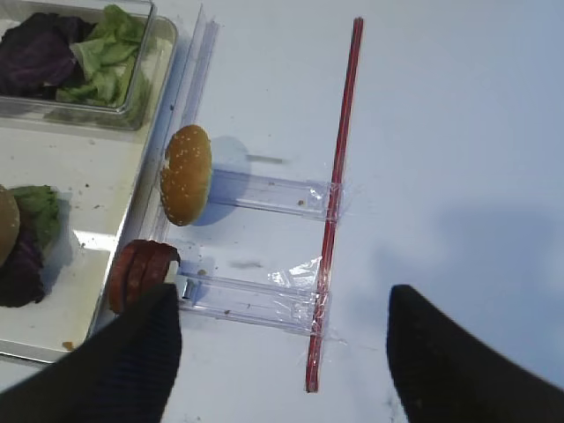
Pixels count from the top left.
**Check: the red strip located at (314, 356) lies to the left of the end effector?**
No.

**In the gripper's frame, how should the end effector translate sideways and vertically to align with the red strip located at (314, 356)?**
Right: 28 mm / down: 197 mm.

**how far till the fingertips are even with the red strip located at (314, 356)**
~206 mm.

